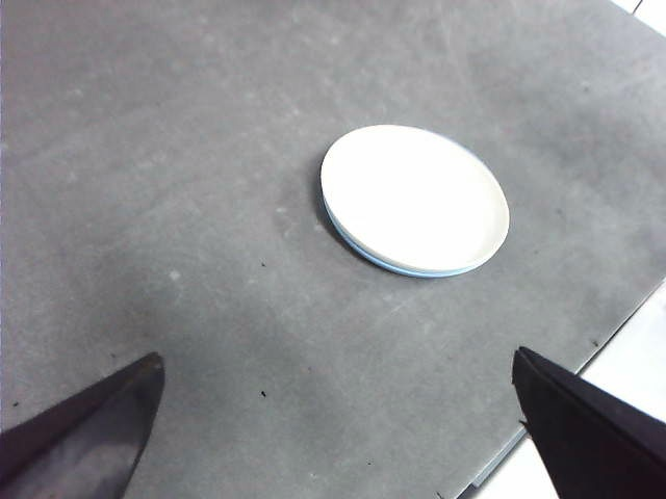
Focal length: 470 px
[request] Distance between end-effector fingertips and the white plate at pixel <413, 199> in meters?
[reply] The separation between the fingertips and the white plate at pixel <413, 199> measures 0.411 m.
[request] Before grasping the blue plate at pixel <359, 251>, does the gripper need to go left? Return a boolean.
[reply] false
[request] Let me know the depth of the blue plate at pixel <359, 251>. Report lengths in meters.
[reply] The camera sees the blue plate at pixel <359, 251> at a depth of 0.460 m.
